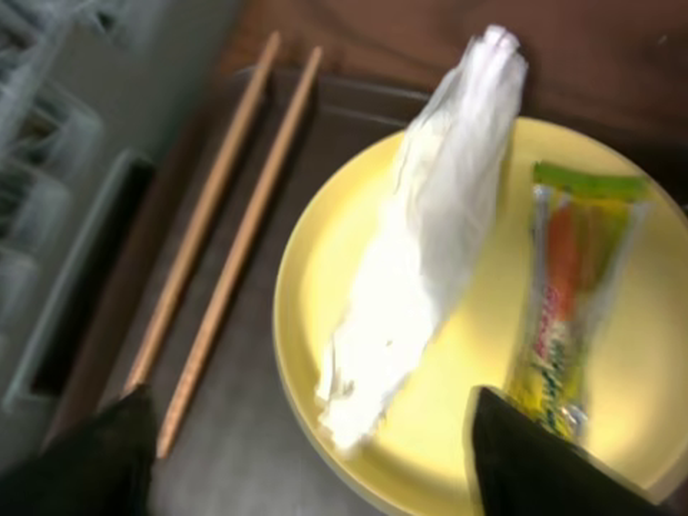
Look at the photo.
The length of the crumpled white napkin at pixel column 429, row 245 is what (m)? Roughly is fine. About 0.21 m
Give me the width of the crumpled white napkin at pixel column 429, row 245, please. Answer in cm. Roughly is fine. About 5 cm
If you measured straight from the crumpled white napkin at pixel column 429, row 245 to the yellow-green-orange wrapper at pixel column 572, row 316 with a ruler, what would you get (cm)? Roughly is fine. About 7 cm
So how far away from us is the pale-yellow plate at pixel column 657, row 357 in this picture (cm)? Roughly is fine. About 19 cm
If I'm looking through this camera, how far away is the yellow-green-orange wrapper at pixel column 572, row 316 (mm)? About 198 mm
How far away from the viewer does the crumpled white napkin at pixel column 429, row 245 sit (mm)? About 216 mm
